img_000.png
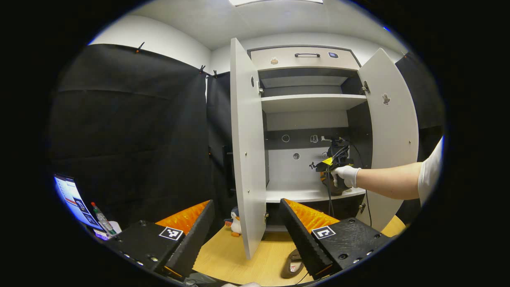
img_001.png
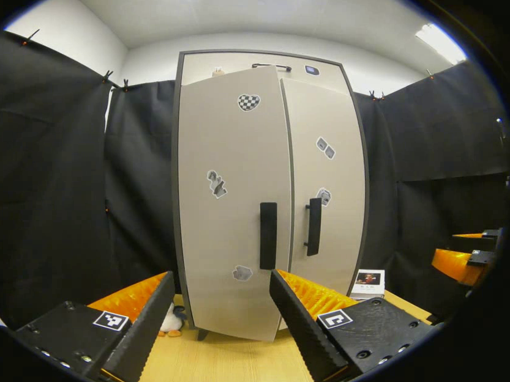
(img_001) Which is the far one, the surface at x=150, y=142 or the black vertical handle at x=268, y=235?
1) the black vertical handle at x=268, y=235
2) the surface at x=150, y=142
2) the surface at x=150, y=142
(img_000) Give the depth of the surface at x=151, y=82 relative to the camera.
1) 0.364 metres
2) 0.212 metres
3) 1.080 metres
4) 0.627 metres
4) 0.627 metres
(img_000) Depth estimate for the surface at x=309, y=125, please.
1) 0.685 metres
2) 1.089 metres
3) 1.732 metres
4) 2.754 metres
1) 0.685 metres
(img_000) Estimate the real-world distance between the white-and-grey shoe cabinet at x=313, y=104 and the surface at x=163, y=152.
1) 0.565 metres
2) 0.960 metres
2) 0.960 metres
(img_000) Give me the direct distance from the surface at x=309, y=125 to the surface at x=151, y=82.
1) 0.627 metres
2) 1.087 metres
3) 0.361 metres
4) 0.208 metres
2) 1.087 metres
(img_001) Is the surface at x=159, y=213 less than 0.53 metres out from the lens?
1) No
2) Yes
1) No
